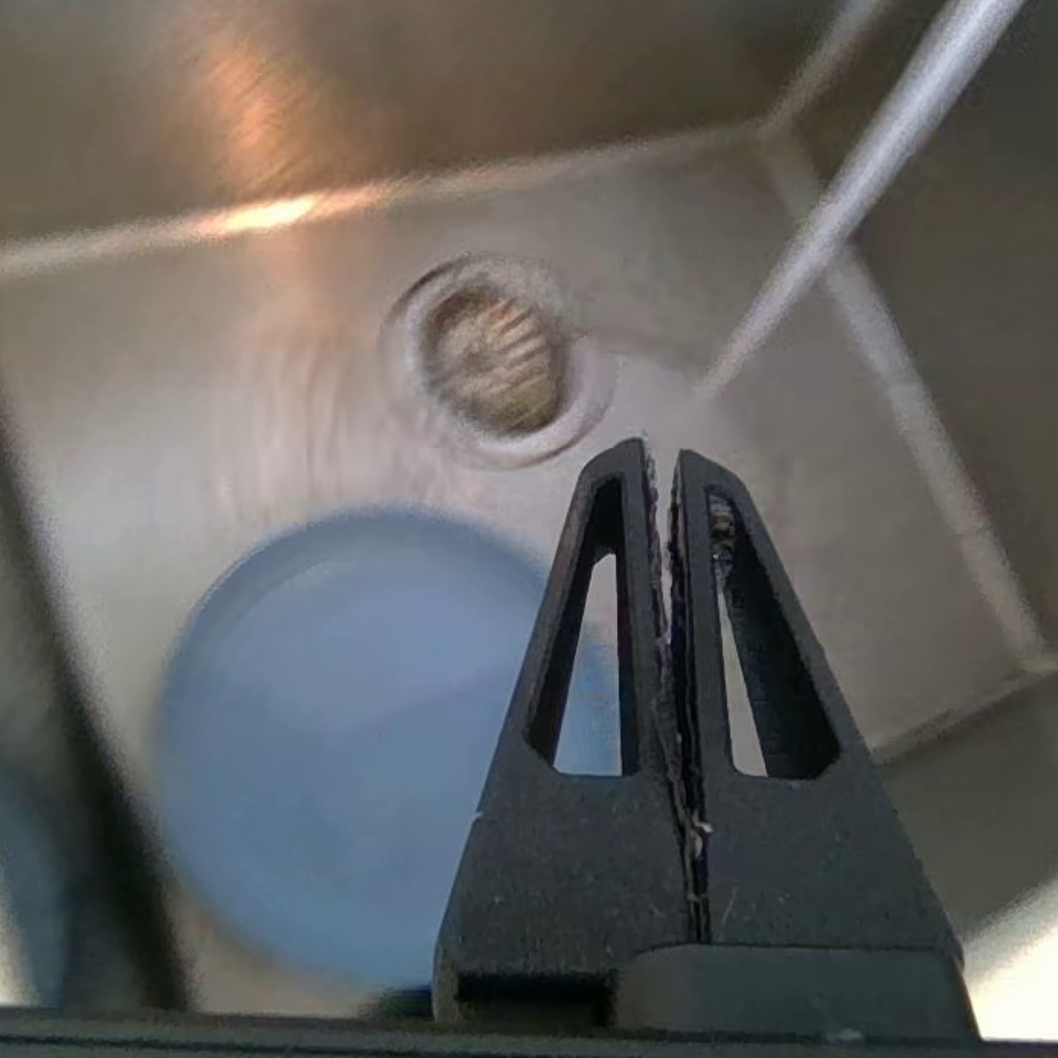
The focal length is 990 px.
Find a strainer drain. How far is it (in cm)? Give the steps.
Pixel: (506, 377)
Edge pixels: (435, 270), (558, 450)
Size in pixels = √((558 − 435)² + (450 − 270)²) = 218 px
True size ≈ 11.2 cm
Depth = focal length × true size ÷ size in pixels = 990 × 11.2 ÷ 218 = 50.9 cm
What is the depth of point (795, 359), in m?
0.567
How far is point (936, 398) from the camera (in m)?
0.566
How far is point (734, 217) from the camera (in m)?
0.575
